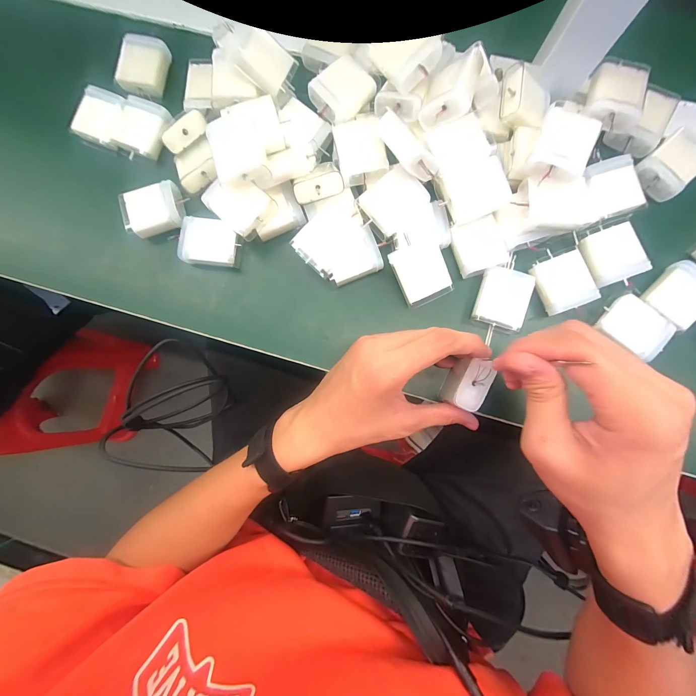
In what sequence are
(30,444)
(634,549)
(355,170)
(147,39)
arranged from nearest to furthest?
1. (634,549)
2. (355,170)
3. (147,39)
4. (30,444)

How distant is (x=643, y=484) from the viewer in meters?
0.148

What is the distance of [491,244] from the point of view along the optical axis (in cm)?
26.4

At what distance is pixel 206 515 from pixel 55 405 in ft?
4.044

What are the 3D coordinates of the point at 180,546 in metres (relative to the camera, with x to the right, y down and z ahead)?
(-0.156, 0.184, 0.275)

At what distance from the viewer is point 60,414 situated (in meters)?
1.057

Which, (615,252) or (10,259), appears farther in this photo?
(10,259)

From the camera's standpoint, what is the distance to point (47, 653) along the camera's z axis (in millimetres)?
195

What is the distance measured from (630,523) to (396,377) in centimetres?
14.7

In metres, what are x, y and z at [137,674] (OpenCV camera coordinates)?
(-0.131, 0.203, 0.184)

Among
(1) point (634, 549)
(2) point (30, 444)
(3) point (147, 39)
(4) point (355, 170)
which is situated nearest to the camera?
(1) point (634, 549)

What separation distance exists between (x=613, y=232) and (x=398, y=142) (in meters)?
0.204

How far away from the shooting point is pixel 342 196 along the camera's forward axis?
0.267 meters

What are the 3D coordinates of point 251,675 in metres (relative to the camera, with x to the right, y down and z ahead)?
(-0.071, 0.238, 0.215)

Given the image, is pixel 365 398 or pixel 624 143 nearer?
pixel 365 398

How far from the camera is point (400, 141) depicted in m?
0.232

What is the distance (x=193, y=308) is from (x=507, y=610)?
47.7 centimetres

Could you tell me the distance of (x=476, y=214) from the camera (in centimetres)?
25.8

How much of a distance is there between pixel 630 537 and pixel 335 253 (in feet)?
0.883

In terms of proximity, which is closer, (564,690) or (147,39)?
(564,690)

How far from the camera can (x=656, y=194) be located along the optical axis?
27.2 centimetres

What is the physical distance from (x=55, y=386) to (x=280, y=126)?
51.51 inches

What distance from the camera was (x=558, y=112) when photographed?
0.765ft
